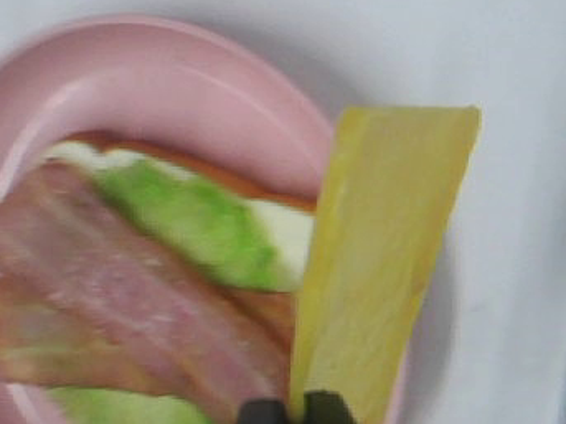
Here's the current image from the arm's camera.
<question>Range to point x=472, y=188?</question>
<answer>around 28.2 centimeters</answer>
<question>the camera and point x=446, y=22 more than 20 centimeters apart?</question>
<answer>yes</answer>
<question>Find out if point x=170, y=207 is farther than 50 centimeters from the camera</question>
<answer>no</answer>
